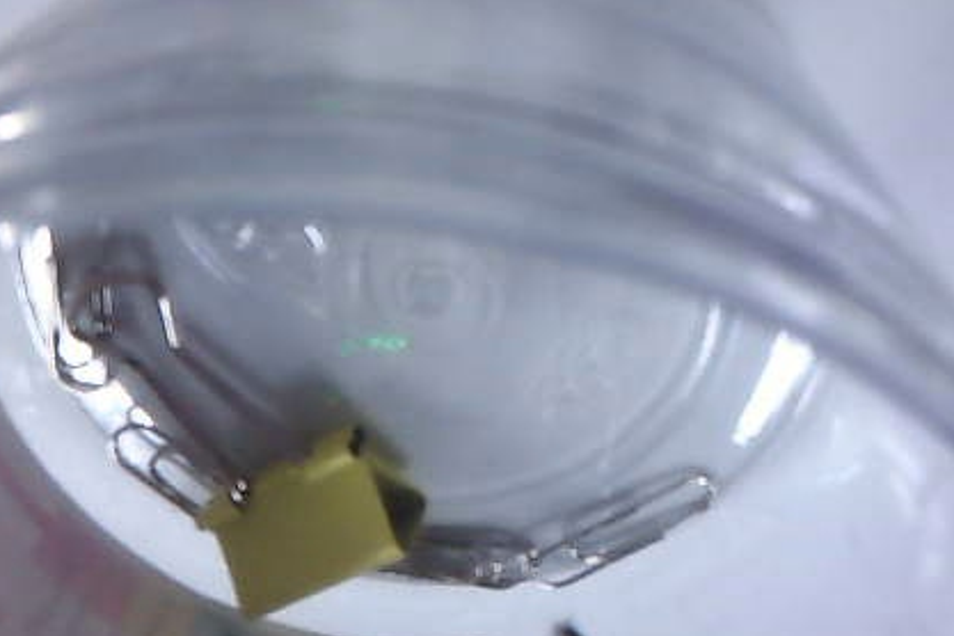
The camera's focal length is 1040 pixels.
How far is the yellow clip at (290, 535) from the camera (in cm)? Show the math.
Real span ≈ 2.5 cm
Edge pixels: (230, 566), (401, 478)
Span in pixels = √((401 − 230)² + (566 − 478)²) = 192 px
Distance from the camera = focal length × real span ÷ span in pixels = 1040 × 2.5 ÷ 192 = 13.5 cm
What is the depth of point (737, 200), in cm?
12.4
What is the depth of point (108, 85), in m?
0.12
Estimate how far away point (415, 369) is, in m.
0.13
